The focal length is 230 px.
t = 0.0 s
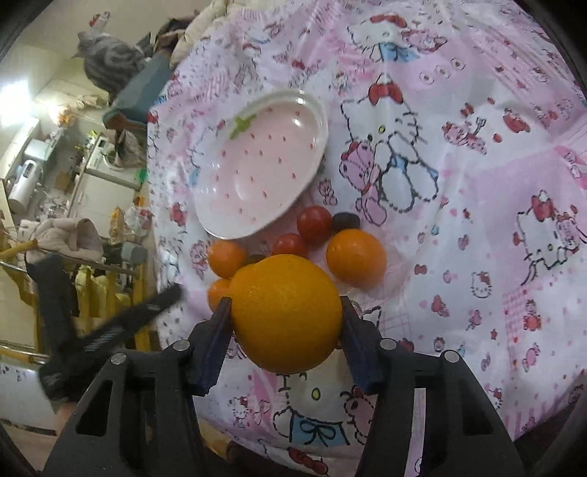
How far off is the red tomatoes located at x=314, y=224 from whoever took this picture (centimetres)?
approx. 18.0 cm
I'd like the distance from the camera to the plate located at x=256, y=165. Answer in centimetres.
approx. 27.1 cm
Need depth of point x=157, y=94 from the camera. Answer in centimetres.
approx. 47.8 cm
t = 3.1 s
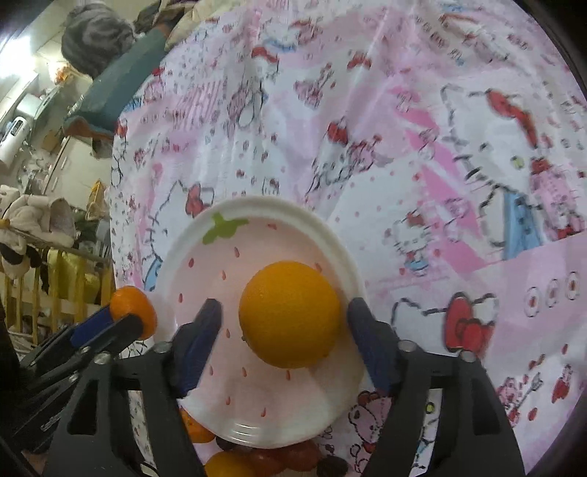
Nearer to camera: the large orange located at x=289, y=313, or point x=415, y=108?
the large orange located at x=289, y=313
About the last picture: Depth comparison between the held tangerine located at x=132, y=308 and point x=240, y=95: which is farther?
point x=240, y=95
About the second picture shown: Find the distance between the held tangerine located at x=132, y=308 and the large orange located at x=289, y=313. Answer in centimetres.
approx. 11.3 cm
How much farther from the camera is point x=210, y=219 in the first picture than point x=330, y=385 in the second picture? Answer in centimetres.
14.3 cm
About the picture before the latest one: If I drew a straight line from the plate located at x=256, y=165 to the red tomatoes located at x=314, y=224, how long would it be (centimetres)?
approx. 13.6 cm
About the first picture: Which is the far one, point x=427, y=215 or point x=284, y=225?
point x=284, y=225
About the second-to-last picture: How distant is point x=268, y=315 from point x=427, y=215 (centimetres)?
approx. 13.0 cm
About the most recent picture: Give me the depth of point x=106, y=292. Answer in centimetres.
approx. 109.3 cm
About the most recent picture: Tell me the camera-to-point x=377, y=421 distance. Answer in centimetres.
approx. 10.3 cm
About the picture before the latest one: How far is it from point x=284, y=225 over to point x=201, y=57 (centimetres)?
approx. 60.1 cm
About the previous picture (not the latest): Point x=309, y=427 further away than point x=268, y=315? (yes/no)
yes
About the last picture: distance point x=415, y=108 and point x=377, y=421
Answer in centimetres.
approx. 22.6 cm
